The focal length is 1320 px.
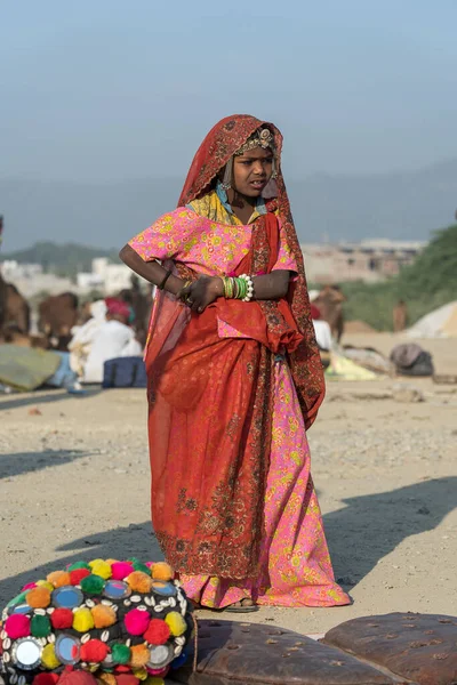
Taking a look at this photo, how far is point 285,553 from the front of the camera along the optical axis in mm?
5777

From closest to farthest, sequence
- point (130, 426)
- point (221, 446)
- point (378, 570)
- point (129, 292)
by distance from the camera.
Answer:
point (221, 446) < point (378, 570) < point (130, 426) < point (129, 292)

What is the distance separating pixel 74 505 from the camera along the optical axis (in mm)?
8273

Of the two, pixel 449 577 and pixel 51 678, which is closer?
pixel 51 678

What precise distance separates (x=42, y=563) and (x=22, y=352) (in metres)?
11.0

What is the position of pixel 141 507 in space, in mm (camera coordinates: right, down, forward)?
(-548, 1035, 8297)

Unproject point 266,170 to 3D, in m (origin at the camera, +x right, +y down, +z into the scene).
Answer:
(0.17, -0.76, 5.83)

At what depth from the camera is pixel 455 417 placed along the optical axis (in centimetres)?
1448

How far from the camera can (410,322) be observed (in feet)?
148

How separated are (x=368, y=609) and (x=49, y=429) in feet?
24.7

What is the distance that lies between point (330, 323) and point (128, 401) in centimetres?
728

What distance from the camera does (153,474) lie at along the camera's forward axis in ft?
19.0

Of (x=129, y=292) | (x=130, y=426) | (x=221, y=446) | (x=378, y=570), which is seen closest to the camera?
(x=221, y=446)

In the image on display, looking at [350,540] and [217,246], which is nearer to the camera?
[217,246]

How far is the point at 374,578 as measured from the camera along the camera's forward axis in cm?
646

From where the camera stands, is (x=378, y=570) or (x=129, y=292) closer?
(x=378, y=570)

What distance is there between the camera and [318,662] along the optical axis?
441cm

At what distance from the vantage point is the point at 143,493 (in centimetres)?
884

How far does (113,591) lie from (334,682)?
30.5 inches

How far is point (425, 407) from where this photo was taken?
15.5 meters

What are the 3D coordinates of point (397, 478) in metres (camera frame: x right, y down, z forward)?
(1.25, 1.02, 9.85)

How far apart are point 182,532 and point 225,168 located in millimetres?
1607

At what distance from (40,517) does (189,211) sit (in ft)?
9.00
